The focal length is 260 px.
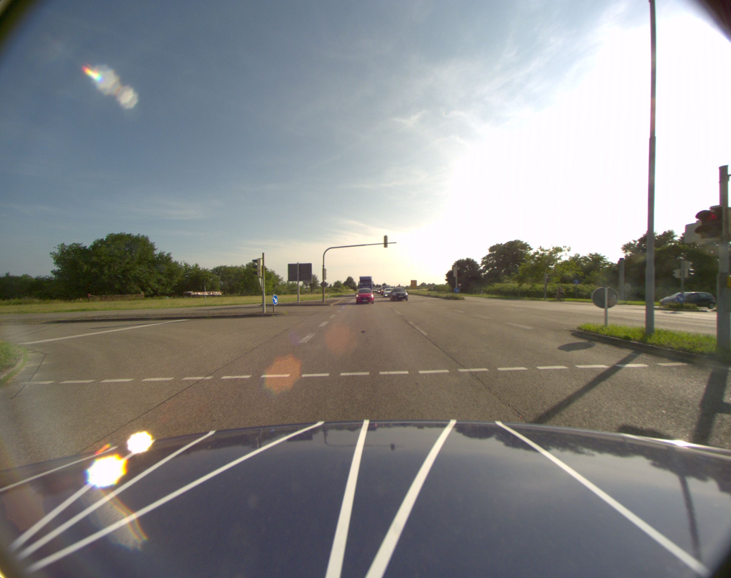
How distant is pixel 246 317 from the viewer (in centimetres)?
1501

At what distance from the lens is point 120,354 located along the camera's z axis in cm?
714

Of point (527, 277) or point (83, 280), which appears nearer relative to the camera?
point (527, 277)

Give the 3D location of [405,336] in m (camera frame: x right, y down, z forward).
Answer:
(1.31, 1.49, 8.59)

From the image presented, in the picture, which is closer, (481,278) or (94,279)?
(94,279)

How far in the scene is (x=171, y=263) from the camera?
6288 cm

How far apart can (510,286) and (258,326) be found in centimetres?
5551

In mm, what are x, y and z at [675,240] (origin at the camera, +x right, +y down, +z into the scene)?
(61897, -10388, 51536)

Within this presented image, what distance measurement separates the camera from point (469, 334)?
861 centimetres

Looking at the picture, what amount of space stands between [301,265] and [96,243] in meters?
61.4

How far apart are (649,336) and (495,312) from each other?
8991 millimetres

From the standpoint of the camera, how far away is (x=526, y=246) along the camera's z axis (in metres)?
77.5

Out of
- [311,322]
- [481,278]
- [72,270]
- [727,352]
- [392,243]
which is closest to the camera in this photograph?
[727,352]

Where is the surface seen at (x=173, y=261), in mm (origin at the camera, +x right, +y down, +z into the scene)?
(-50690, -7967, 67426)

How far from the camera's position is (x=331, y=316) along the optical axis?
1486 cm

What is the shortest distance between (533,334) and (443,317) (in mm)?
5246

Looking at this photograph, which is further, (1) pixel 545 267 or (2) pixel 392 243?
(1) pixel 545 267

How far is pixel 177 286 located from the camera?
7479 cm

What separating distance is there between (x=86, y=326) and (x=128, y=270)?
180 ft

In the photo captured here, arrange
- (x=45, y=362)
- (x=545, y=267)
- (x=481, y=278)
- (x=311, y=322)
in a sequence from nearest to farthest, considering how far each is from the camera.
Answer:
(x=45, y=362)
(x=311, y=322)
(x=545, y=267)
(x=481, y=278)

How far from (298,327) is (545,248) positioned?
45.2m

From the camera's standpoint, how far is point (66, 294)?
5019 centimetres

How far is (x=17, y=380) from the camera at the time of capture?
5.13 metres
